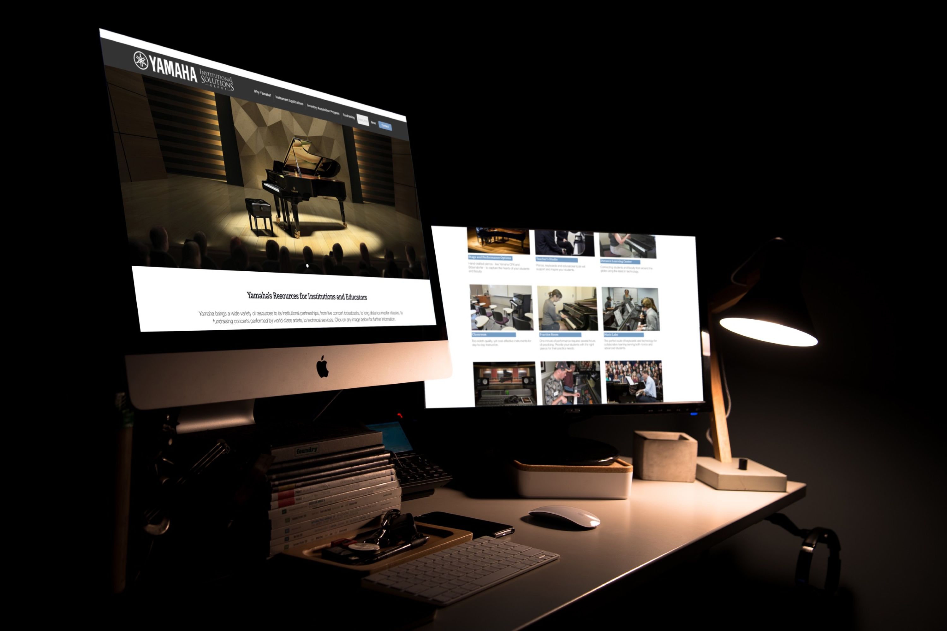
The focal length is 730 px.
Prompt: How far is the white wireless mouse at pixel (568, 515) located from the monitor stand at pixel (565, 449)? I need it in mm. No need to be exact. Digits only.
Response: 226

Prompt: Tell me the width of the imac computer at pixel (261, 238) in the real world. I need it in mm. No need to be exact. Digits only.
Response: 606

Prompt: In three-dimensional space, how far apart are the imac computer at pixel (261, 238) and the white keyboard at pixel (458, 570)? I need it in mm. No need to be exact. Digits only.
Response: 508

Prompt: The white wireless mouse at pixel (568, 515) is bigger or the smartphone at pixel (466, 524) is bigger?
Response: smartphone

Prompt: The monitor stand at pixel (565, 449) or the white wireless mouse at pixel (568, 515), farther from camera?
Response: monitor stand

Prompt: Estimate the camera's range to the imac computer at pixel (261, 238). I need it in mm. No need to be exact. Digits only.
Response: 995

